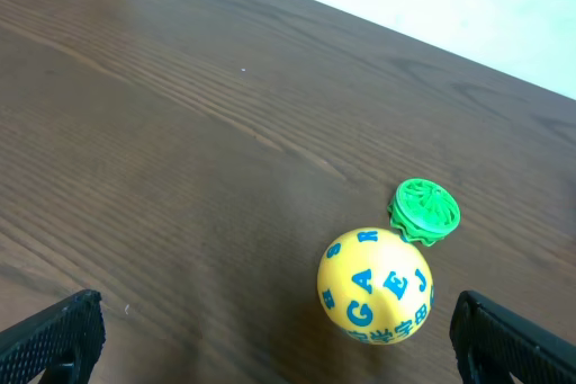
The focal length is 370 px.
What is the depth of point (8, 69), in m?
0.33
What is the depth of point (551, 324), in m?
0.26
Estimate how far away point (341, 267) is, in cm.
19.7
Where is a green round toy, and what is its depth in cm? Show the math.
Pixel: (423, 208)
Opposite edges: (399, 186), (445, 236)
Size in pixels = √((445 - 399)² + (236 - 186)²) = 68 px
Physical size ≈ 4.9 cm
Depth = focal length × physical size / size in pixels = 370 × 4.9 / 68 = 26.7 cm
